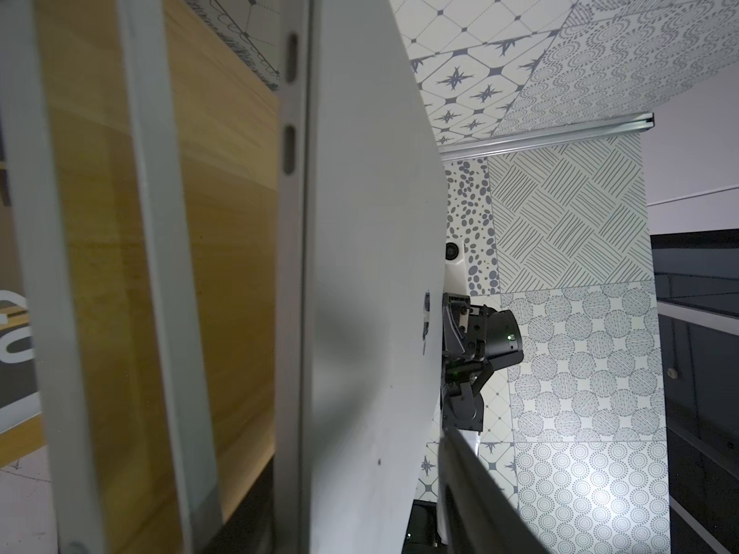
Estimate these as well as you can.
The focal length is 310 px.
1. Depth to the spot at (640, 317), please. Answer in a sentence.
The depth of the spot at (640, 317) is 69.6cm.
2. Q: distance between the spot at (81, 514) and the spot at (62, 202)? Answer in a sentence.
The distance separating the spot at (81, 514) and the spot at (62, 202) is roughly 7.0cm.
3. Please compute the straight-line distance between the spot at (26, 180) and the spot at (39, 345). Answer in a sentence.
The real-world distance between the spot at (26, 180) and the spot at (39, 345) is approximately 3.6cm.
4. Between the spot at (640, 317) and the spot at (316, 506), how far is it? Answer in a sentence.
The distance separating the spot at (316, 506) and the spot at (640, 317) is roughly 88.6cm.
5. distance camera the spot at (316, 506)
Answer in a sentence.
The camera is separated from the spot at (316, 506) by 7.0cm.
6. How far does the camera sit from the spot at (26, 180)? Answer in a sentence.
The spot at (26, 180) appears at a camera distance of 7.2cm.
